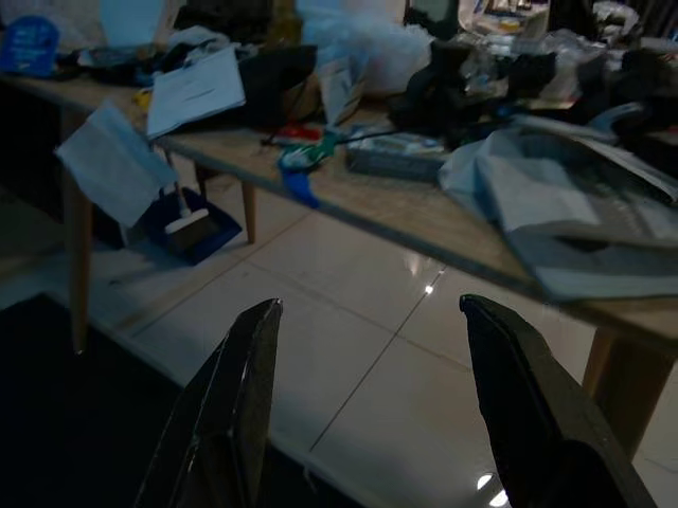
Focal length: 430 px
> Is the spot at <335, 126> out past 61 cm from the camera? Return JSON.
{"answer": false}
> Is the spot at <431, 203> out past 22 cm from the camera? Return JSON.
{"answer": true}
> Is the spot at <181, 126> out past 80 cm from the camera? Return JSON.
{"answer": false}
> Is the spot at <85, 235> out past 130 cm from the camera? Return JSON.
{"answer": false}
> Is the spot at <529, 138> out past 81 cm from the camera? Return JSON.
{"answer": false}
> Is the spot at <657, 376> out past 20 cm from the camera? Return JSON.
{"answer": true}
